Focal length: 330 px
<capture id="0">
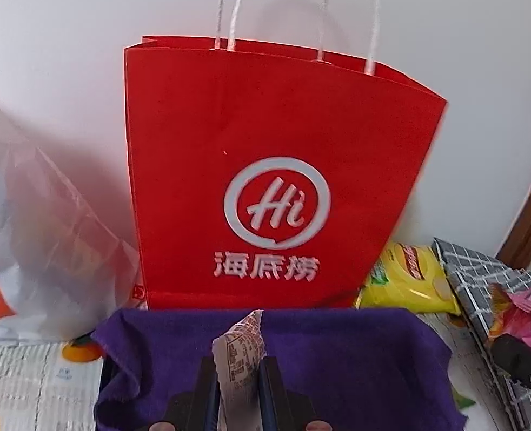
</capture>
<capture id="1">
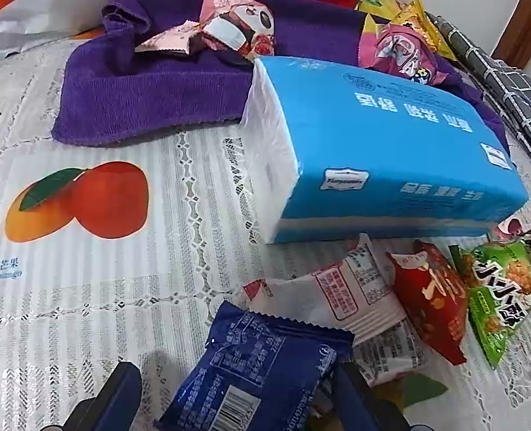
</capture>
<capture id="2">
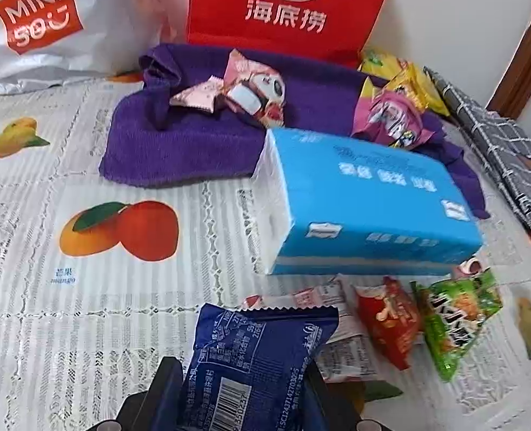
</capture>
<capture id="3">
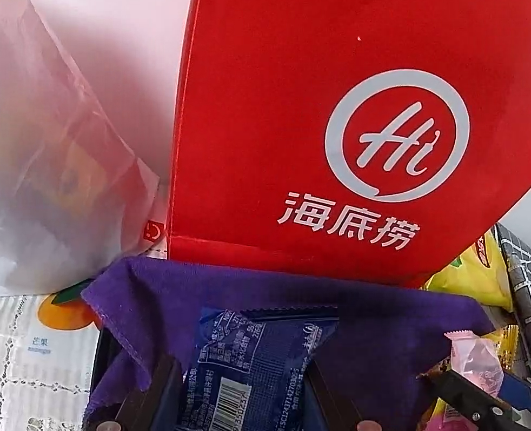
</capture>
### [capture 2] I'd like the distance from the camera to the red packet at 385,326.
Its depth is about 168 millimetres.

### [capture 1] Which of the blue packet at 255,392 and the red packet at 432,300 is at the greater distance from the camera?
The red packet is the farther one.

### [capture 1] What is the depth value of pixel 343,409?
Depth: 92 millimetres.

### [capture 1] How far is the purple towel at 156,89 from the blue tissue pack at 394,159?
That's roughly 127 millimetres.

